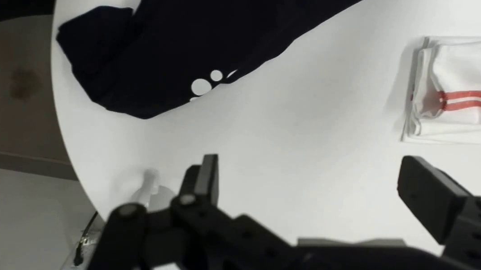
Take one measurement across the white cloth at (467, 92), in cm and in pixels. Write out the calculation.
Real size ≈ 15.8 cm
Endpoints: (467, 37), (467, 142)
Size in pixels = 142 - 37 = 105 px
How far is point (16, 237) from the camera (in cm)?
101.7
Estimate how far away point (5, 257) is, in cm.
94.4
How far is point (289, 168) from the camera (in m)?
0.523
